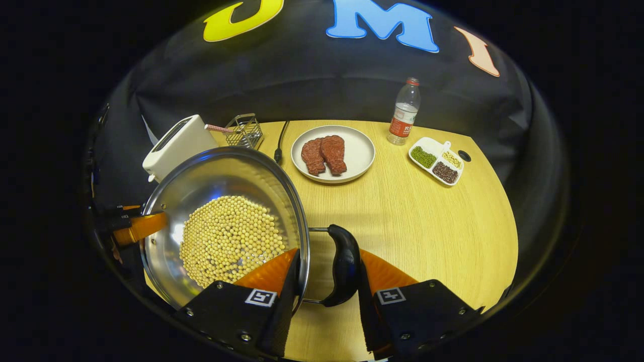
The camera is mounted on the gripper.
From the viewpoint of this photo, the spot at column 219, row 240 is 16.7 centimeters away.
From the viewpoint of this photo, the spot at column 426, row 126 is 48.2 centimeters away.
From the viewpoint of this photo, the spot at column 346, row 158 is 38.1 centimeters away.
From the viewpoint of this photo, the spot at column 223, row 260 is 15.2 centimeters away.
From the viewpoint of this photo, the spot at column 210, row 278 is 13.4 centimeters away.
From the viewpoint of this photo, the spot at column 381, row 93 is 40.9 centimeters away.
